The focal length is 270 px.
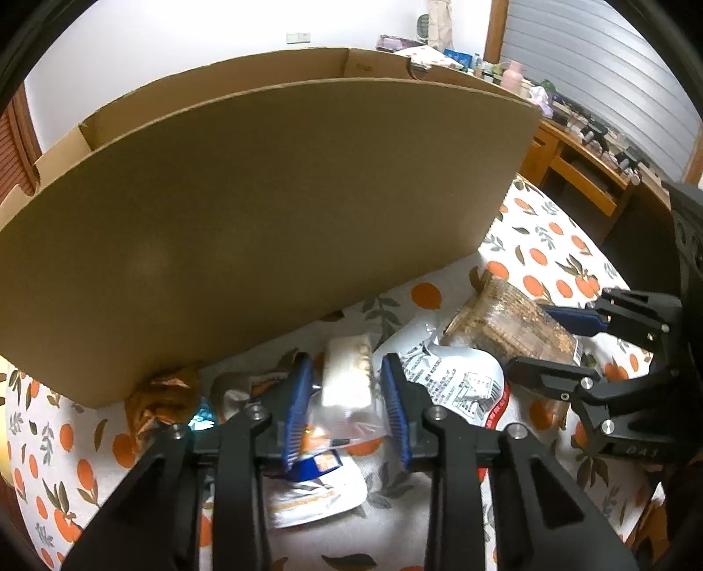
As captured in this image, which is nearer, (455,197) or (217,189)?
(217,189)

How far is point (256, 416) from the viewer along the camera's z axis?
0.073m

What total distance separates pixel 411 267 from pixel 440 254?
2.4cm

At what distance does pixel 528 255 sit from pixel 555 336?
3.92 inches

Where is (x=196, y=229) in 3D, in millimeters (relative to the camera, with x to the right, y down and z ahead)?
(-43, -18, 67)

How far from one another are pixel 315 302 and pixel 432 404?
2.98 inches

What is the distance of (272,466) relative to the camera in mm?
61

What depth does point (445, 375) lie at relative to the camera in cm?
11.9

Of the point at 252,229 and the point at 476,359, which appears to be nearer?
the point at 252,229

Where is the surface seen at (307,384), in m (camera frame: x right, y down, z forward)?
(-0.016, 0.036, 0.100)

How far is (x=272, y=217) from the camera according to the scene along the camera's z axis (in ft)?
0.257

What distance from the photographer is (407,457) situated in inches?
2.52

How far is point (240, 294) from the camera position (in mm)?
99

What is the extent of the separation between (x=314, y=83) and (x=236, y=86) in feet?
0.770

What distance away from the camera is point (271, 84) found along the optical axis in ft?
0.685

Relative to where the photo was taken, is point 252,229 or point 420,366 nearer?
point 252,229

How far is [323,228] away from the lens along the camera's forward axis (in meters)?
0.095

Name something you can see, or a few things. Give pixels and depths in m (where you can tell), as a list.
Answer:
- clear-wrapped white snack bar (346,377)
- wooden sideboard (584,167)
- large open cardboard box (273,211): 0.077 m
- brown foil packet (162,395): 0.099 m
